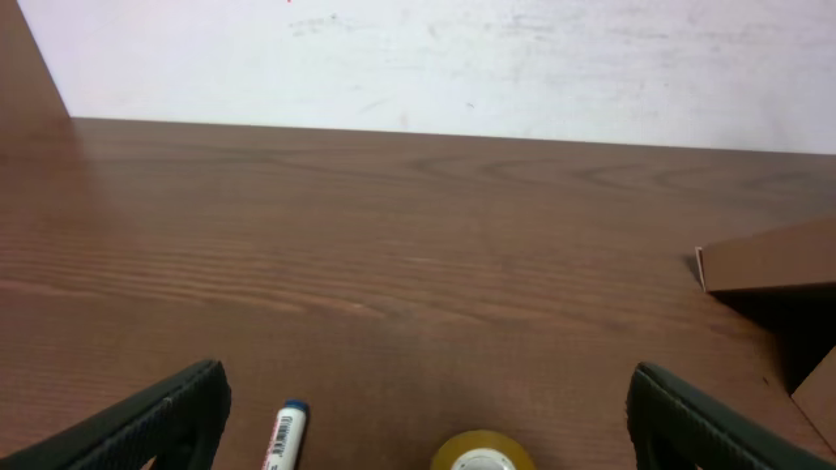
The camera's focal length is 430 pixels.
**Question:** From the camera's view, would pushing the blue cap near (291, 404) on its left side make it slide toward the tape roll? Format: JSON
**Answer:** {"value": "yes"}

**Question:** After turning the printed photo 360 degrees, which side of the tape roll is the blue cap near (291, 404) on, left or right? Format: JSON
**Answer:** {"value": "left"}

